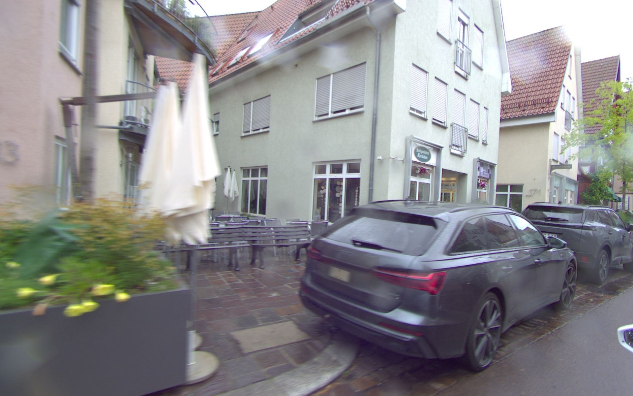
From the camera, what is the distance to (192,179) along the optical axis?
2.35 metres

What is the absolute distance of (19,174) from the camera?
485 centimetres

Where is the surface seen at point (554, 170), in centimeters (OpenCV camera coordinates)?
(1337, -163, 1840)

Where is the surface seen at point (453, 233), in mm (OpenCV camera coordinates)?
(1265, 302, 3043)

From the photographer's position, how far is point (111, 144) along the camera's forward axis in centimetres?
698

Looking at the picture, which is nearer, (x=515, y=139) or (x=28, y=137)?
(x=28, y=137)

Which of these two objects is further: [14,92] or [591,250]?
[591,250]

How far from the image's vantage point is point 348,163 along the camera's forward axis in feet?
32.9

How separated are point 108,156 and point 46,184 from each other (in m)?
1.83

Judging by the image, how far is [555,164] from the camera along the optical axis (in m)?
18.1

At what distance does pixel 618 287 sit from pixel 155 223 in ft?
27.3

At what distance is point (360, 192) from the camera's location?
9546 mm

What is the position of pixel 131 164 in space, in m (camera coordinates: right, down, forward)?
(-5.20, -0.95, 9.01)

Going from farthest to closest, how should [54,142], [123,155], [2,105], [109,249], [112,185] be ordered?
[123,155] > [112,185] > [54,142] > [2,105] > [109,249]

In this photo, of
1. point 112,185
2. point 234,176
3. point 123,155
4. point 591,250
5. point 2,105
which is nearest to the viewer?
point 2,105

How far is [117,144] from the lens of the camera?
23.3 feet

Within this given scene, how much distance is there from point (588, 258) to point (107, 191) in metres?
9.89

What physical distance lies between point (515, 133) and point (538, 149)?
140 cm

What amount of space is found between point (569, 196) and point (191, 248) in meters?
26.3

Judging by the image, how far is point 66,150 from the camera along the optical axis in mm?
5165

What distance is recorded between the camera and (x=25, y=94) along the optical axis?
486 cm

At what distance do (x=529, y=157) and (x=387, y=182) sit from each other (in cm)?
1250

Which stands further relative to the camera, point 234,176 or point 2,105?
point 234,176
